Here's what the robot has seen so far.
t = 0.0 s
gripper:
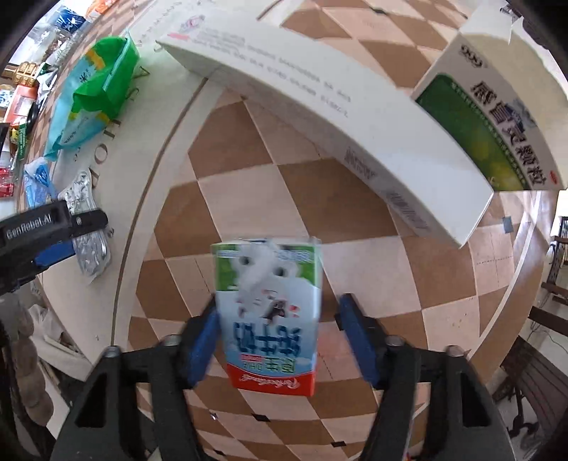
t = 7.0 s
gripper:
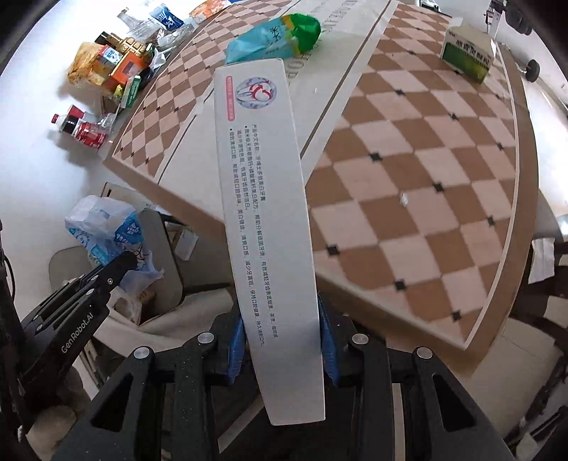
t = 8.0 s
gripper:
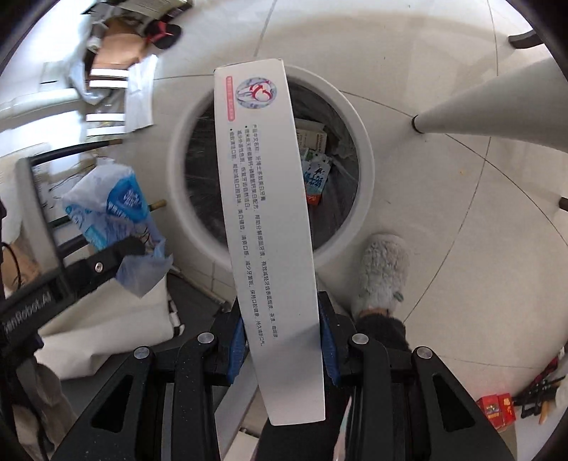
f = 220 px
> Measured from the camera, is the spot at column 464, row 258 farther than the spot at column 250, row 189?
Yes.
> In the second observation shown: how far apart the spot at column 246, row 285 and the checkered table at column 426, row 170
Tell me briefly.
About 23.0 centimeters.
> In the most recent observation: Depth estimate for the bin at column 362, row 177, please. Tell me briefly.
Somewhere near 19.7 centimeters.
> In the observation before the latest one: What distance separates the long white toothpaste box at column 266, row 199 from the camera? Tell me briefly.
Maybe 9.8 centimeters.
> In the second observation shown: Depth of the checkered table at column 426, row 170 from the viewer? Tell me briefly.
Maybe 20.1 centimeters.
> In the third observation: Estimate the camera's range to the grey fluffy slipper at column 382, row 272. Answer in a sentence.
It's roughly 42.4 centimeters from the lens.
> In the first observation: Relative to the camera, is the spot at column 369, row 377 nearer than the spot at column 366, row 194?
Yes.
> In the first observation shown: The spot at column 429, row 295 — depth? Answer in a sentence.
It's roughly 12.4 centimeters from the lens.
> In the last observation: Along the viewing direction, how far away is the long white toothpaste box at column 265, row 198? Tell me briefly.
Looks like 10.5 centimeters.
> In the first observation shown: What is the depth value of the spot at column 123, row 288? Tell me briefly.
Approximately 16.5 centimeters.
